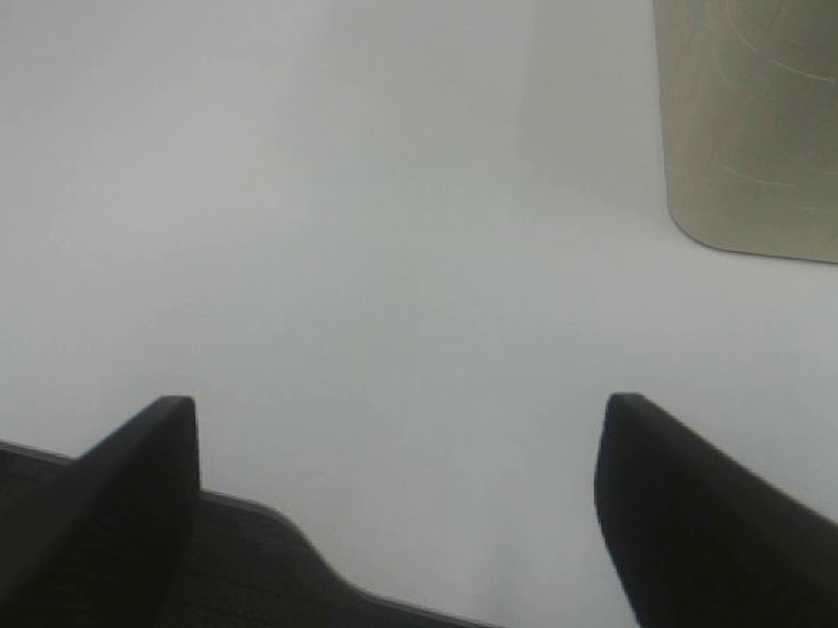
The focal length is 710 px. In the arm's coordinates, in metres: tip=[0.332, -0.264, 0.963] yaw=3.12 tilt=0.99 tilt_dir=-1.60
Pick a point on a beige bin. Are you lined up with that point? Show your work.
Beige bin: pixel (754, 99)
Where the gripper would land if it went straight down: below the image
Offset right in the image ≈ 0.165 m
Offset up in the image ≈ 0.203 m
Image right, in the arm's axes = (cos(yaw), sin(yaw)) = (cos(3.12), sin(3.12)) = (-1.000, 0.022)
Image up, in the arm's axes = (-sin(yaw), cos(yaw)) = (-0.022, -1.000)
Move = offset right × image right + offset up × image up = 0.165 × (-1.000, 0.022) + 0.203 × (-0.022, -1.000) = (-0.169, -0.199) m
Target = tip + move = (0.332, -0.264) + (-0.169, -0.199) = (0.163, -0.463) m
Distance to move = √((-0.169)² + (-0.199)²) = 0.261 m
Lined up (within 0.02 m)? 0.261 ≥ 0.02, so no
